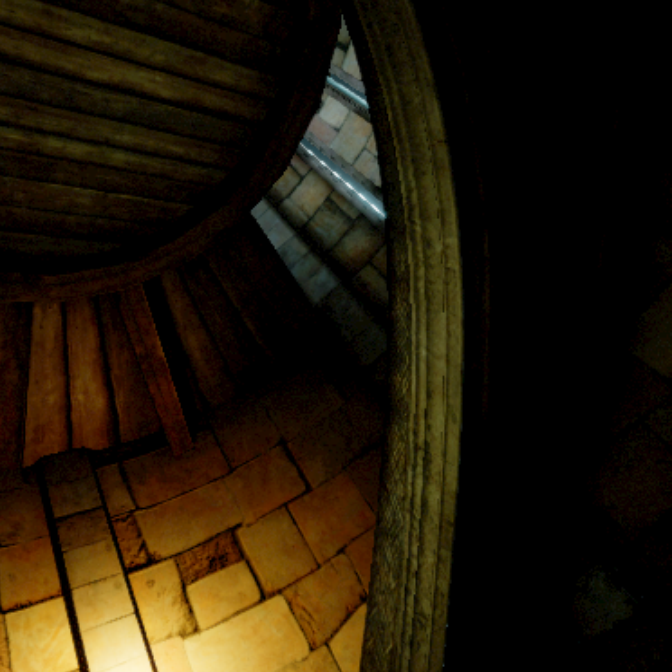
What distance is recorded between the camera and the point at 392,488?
301 centimetres

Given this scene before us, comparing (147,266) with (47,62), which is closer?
(47,62)

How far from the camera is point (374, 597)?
275 centimetres

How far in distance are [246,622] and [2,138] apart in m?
4.38

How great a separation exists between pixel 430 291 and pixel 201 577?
362cm

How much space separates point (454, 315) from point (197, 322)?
9.87ft

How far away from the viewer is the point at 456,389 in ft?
10.9

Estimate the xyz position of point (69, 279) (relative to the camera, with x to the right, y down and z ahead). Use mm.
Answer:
(-1970, -421, 4002)

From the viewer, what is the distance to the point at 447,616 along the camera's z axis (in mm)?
2874

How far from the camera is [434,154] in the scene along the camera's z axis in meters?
3.59

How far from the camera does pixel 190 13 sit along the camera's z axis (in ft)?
11.5

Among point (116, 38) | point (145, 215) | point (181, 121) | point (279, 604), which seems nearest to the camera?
point (116, 38)

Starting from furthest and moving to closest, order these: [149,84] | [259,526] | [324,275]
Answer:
1. [324,275]
2. [259,526]
3. [149,84]

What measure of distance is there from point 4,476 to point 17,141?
3680mm

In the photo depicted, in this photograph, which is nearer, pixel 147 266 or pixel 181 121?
pixel 181 121

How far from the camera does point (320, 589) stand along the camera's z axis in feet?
17.6

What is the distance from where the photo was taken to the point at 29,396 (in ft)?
16.7

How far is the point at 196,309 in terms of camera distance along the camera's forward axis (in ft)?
18.1

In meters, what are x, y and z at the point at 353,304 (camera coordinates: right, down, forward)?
(0.16, -0.37, 6.77)

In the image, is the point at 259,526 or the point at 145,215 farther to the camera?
the point at 259,526

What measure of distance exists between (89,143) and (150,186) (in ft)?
1.88

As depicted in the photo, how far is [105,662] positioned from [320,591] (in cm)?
191

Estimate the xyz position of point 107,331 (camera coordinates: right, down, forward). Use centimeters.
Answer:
(-213, -4, 510)
